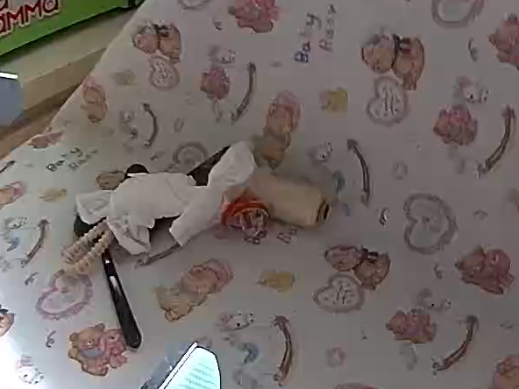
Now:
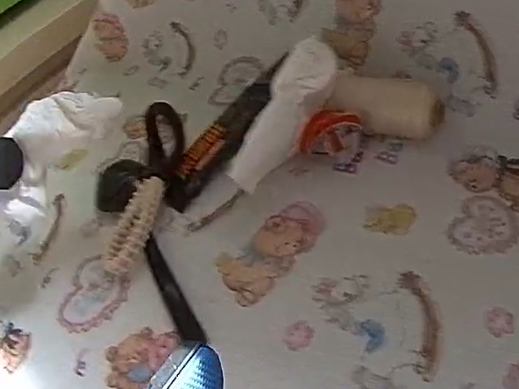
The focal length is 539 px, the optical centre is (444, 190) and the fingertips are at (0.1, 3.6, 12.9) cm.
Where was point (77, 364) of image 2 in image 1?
[48, 340]
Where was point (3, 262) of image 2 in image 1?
out of view
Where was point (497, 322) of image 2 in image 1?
[333, 357]
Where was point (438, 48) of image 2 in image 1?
[333, 163]
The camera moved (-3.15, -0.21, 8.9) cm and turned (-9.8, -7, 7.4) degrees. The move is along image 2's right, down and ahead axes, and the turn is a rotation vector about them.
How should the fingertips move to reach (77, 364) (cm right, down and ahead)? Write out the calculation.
Same point in image 1: (48, 340)
Lens distortion: too large to triangulate
Depth by eye: about 15.0 cm
Right of the camera: about -12.9 cm
Down from the camera: about 6.1 cm
Offset = (right, down, depth) - fingertips = (-12.9, 6.1, 15.0) - (0.1, 3.6, 12.9) = (-13.0, 2.5, 2.1) cm
If I closed now, would that point be between the fingertips? no
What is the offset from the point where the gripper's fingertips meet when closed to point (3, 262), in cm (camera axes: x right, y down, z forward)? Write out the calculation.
Same point in image 1: out of view, so can't triangulate
Depth by eye: about 17.7 cm
Right of the camera: about -19.4 cm
Down from the camera: about 3.2 cm
Offset = (right, down, depth) - fingertips = (-19.4, 3.2, 17.7) - (0.1, 3.6, 12.9) = (-19.5, -0.4, 4.8) cm
If I closed now, would that point be between the fingertips? no
